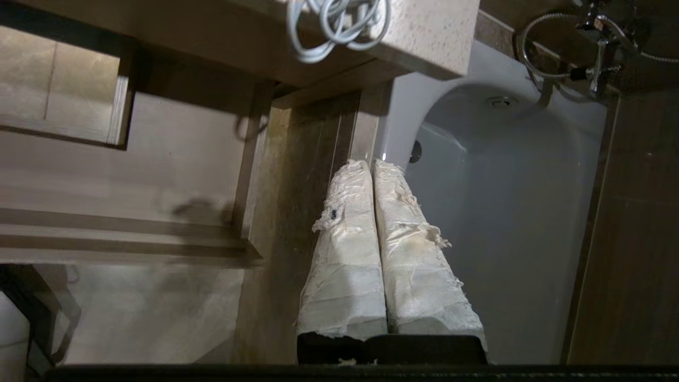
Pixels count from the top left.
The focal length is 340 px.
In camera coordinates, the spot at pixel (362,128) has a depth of 62 centimeters.
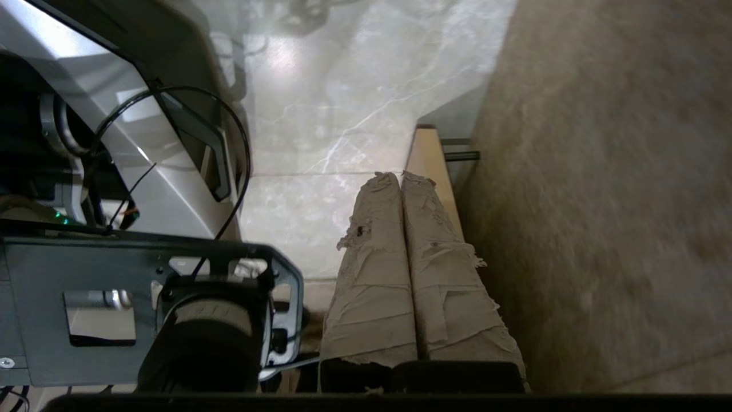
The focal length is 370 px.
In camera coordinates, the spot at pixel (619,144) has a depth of 36 centimeters.
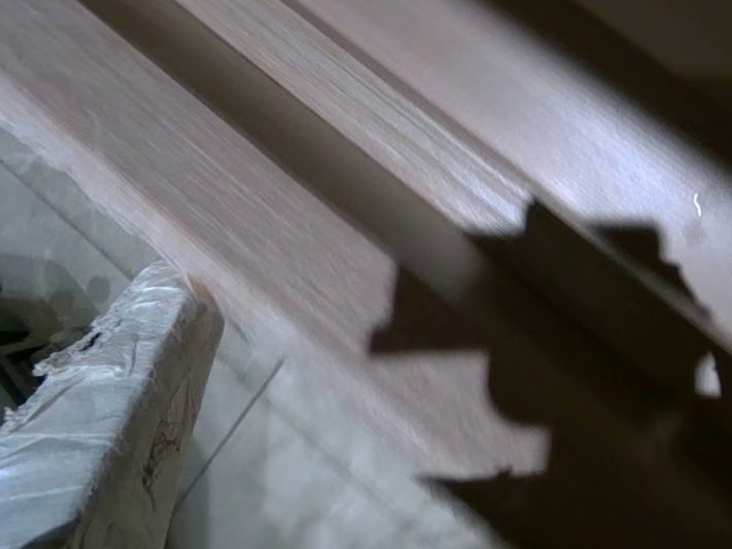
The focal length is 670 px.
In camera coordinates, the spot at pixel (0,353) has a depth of 51 centimeters.
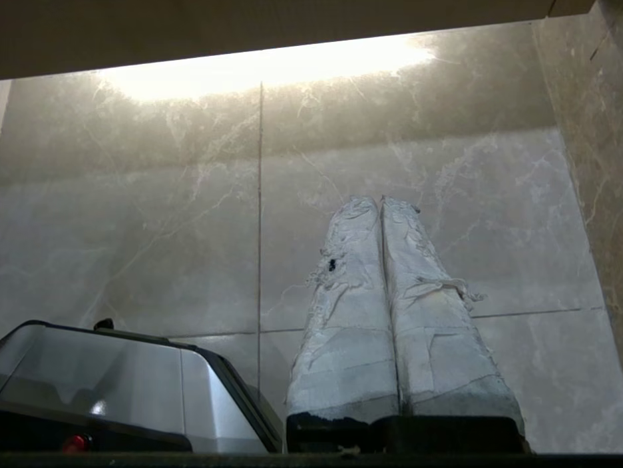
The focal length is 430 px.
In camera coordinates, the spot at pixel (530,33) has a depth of 83 centimeters.
